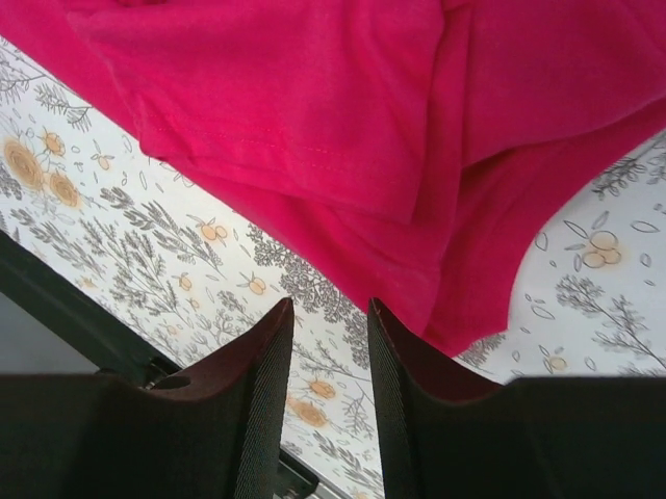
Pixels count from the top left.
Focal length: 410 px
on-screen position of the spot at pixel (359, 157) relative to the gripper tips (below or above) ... Above.
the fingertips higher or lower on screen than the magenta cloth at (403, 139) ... Lower.
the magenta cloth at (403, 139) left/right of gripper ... Right.
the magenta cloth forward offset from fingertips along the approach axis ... 5.1 centimetres.
